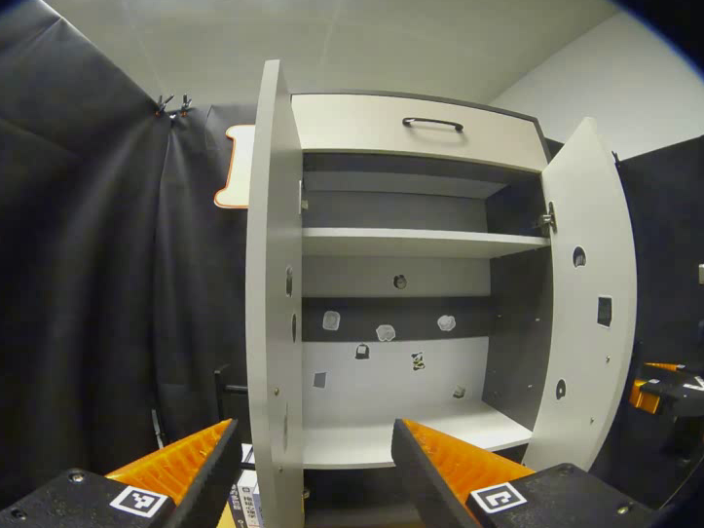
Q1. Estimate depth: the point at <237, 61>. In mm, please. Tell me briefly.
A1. 1752 mm.

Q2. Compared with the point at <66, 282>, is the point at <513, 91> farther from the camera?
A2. Yep.

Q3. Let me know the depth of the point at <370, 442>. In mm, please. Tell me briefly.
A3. Around 515 mm.

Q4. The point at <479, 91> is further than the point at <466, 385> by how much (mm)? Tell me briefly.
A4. The point at <479, 91> is 1256 mm farther back.

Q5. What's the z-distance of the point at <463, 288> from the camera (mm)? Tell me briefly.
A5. The depth is 748 mm.

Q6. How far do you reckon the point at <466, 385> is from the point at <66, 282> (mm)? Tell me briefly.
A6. Straight line: 956 mm.

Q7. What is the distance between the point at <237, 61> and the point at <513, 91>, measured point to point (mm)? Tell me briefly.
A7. ~2113 mm

